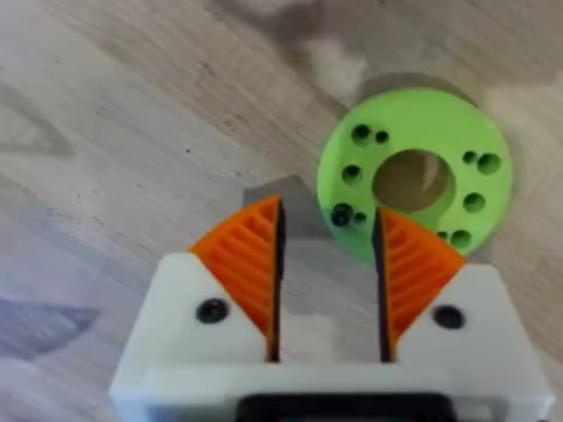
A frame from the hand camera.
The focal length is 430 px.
Input: How far off is the flat bright-green disc at column 419, row 176 from whoever took this picture? (in cm) Round it. Return JSON.
Output: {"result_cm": 21}
Input: Which of these two is further from the camera: the spot at column 46, row 53, the spot at column 41, row 263? Return JSON.
Output: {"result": "spot at column 41, row 263"}
Input: Is the spot at column 386, row 127 more remote from the camera than the spot at column 62, row 184? Return JSON.
Output: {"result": false}
Input: Give me the range from the camera to the spot at column 188, row 84. (in cm) Round it. Return JSON.
Output: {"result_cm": 21}
Input: Check whether the distance from the camera to the spot at column 558, row 102 exceeds 9 cm. Return JSON.
Output: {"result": true}
Input: How much is the distance from the spot at column 558, row 102 to the flat bright-green disc at column 419, row 176? (in cm) Round it. Return JSON.
Output: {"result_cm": 7}
Input: Estimate, in the real 3D scene, the distance from the spot at column 386, row 127 to the spot at column 62, row 184. (in cm) Round it. Return JSON.
Output: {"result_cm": 17}
